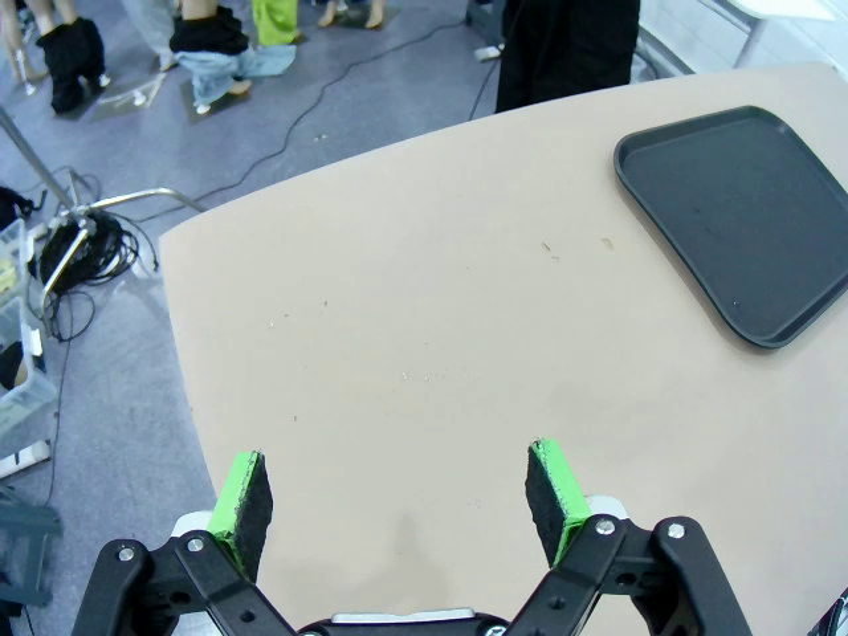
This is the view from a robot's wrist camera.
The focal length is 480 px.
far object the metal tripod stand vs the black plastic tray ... the metal tripod stand
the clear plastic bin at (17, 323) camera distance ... 122.2 centimeters
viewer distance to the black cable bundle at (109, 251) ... 143.4 centimeters
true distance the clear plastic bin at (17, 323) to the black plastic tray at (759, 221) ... 192.3 centimeters
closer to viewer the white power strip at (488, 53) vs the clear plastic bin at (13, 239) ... the clear plastic bin
